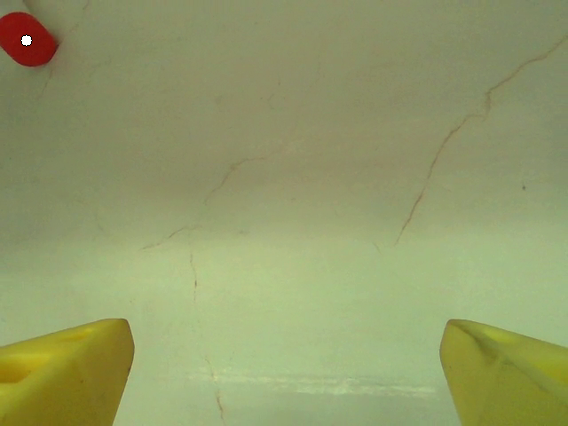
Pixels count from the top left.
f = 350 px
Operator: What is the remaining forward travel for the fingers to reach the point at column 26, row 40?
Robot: Approx. 18.6 cm.
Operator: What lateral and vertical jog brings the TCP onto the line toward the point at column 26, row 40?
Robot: 17.3 cm to the left and 7.2 cm up, then it's aligned.
